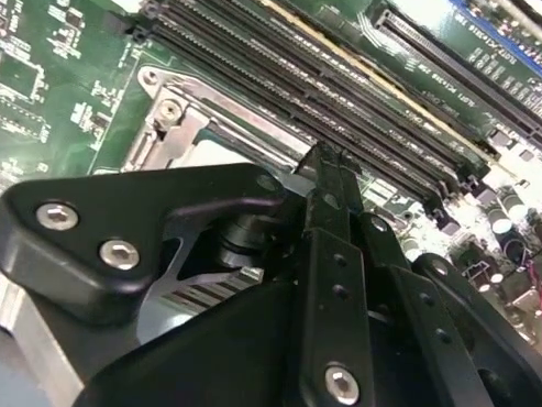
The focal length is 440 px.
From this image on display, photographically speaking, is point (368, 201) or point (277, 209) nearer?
point (277, 209)

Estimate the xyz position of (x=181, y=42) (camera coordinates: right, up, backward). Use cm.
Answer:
(-3.2, 5.8, -15.8)

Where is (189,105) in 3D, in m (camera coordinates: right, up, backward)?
(-0.032, 0.038, -0.172)

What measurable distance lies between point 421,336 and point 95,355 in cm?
5.5

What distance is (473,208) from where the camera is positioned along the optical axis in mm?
173

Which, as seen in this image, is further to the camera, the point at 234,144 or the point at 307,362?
the point at 234,144

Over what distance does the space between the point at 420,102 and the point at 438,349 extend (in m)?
0.11

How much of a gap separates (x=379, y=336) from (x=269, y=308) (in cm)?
2.4

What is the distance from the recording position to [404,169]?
0.604ft

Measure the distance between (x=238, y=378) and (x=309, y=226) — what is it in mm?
46

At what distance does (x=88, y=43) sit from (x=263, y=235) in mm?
111

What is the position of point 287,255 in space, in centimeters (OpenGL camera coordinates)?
(0.4, -1.3, -10.6)

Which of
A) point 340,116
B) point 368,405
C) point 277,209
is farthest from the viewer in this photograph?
point 340,116

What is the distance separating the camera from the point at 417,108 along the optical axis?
16.6 centimetres

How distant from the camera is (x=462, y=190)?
176 mm

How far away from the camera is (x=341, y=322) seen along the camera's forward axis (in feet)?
0.24

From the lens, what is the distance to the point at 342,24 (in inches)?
5.99

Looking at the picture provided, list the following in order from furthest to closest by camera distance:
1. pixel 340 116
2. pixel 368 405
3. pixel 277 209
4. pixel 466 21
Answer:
pixel 340 116 → pixel 466 21 → pixel 277 209 → pixel 368 405

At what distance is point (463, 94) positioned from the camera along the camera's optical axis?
0.511ft

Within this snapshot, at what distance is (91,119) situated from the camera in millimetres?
184

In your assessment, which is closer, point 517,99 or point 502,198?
point 517,99

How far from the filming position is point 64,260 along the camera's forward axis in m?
0.07

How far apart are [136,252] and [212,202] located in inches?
0.98
